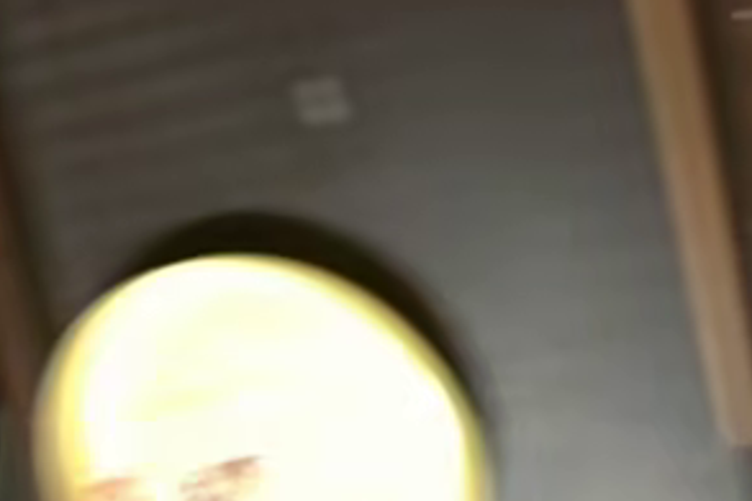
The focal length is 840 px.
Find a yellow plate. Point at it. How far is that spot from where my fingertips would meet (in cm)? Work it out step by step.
Where the fingertips would meet: pixel (393, 446), depth ≈ 9.5 cm
Yellow plate: pixel (263, 453), depth ≈ 34.6 cm
Ahead = object depth − fingertip depth = 34.6 − 9.5 = 25.1 cm
Right of the fingertips ≈ -5.5 cm
Down from the fingertips ≈ 9.5 cm
Distance = √(ahead² + right² + down²) = √(25.1² + (-5.5)² + 9.5²) = 27.4 cm
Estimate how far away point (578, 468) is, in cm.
32.1
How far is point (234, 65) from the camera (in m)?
0.330
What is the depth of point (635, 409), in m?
0.312
